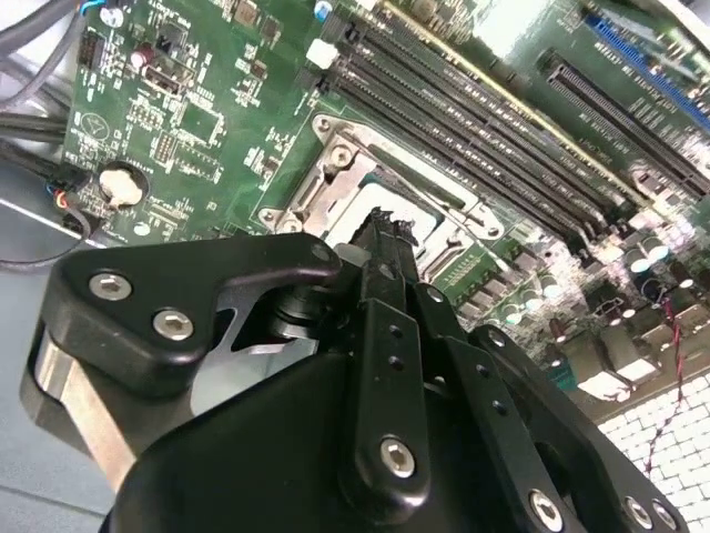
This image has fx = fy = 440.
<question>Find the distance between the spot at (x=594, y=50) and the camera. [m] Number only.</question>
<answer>0.157</answer>
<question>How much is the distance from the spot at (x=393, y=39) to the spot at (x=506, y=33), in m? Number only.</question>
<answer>0.040</answer>
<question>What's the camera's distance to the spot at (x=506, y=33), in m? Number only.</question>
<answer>0.156</answer>
